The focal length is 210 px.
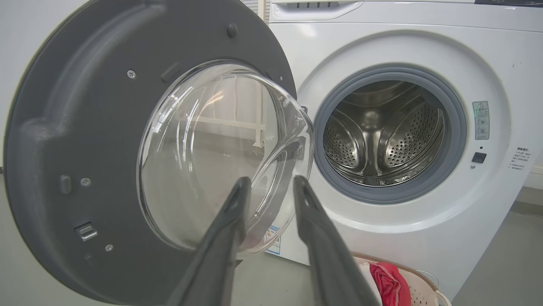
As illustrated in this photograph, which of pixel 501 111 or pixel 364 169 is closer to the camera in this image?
pixel 501 111

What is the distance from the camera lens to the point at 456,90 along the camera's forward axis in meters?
0.413

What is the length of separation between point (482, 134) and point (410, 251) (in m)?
0.343

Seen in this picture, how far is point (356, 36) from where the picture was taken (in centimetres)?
44.1

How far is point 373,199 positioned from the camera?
572mm

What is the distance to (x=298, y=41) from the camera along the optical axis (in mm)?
496

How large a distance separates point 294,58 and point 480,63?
378 mm

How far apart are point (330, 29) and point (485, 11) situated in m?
0.280

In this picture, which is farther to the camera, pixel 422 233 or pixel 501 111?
pixel 422 233

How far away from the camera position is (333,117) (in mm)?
535

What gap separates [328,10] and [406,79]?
0.232 meters

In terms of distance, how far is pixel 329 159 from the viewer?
0.577 metres

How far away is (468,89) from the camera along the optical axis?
0.400 metres

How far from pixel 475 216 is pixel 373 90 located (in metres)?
0.383

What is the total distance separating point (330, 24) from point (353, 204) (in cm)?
46.7

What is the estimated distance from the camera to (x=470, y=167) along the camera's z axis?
0.448m

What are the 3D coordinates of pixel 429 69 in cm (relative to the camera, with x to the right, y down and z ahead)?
(32.7, -19.5, 41.5)

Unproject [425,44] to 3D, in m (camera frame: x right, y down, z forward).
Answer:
(0.309, -0.240, 0.401)

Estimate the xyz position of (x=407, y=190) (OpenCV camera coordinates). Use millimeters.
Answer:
(355, 72, 535)

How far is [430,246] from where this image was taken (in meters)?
0.533
